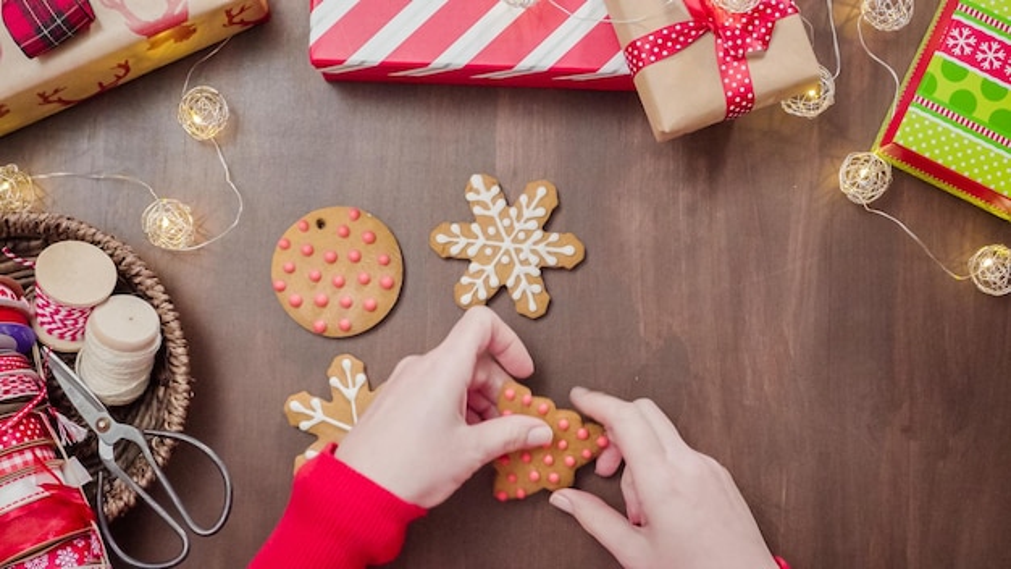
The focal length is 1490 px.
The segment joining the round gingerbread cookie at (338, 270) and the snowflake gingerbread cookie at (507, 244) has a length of 9.9 cm.
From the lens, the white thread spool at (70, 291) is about 79.5 cm away.
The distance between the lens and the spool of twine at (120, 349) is 79.1 cm.
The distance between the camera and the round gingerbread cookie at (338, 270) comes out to 85.8 cm.
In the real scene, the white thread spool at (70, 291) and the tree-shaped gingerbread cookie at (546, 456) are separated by 27.6 cm, point to point.
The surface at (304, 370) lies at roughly 86.0 cm from the camera.
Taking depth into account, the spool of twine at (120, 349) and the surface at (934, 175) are 47.5 cm apart.
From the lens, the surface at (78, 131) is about 86.9 cm away.
